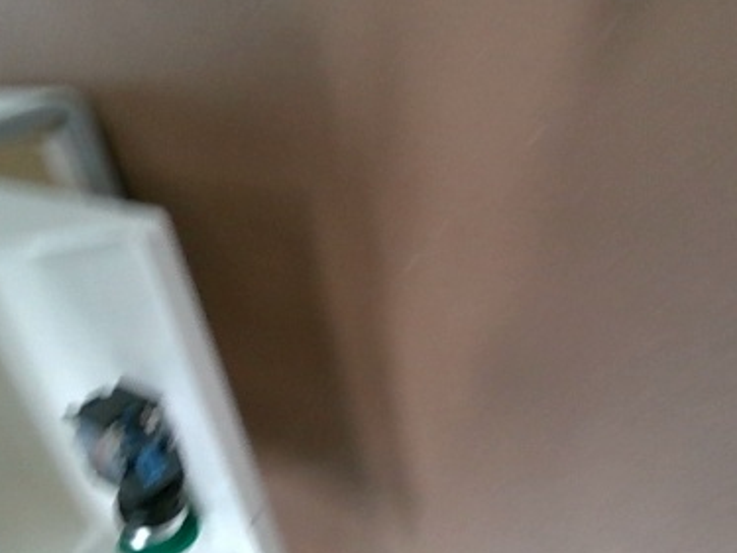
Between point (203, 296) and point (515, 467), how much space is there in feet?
0.694

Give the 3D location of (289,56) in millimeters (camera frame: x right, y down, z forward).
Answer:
(-30, -86, 314)

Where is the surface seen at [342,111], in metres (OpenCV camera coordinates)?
(-0.009, -0.063, 0.306)

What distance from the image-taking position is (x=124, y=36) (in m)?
0.387

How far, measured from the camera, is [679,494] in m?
0.266

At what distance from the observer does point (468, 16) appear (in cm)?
25.0

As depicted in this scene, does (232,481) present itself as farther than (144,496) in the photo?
No

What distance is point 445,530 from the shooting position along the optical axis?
378 mm

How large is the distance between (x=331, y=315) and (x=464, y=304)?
8.6 cm

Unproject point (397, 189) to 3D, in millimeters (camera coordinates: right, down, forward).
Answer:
(12, -33, 303)

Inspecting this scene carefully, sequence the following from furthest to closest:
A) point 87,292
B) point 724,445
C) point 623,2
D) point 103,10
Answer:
point 103,10, point 87,292, point 724,445, point 623,2

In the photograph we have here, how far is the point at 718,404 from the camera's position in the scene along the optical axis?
0.787 feet

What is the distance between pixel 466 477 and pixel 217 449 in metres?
0.122

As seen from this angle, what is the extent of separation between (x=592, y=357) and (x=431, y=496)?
0.464 ft

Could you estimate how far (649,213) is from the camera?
0.232m

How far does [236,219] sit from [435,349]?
0.414ft

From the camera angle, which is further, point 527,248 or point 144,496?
point 144,496

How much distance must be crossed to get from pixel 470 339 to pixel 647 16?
0.468ft

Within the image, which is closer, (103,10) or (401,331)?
(401,331)

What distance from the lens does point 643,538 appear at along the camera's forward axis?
0.941ft

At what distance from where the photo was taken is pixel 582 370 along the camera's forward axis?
10.80 inches

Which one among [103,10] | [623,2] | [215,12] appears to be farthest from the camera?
[103,10]

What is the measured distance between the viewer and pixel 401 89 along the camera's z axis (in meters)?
0.281
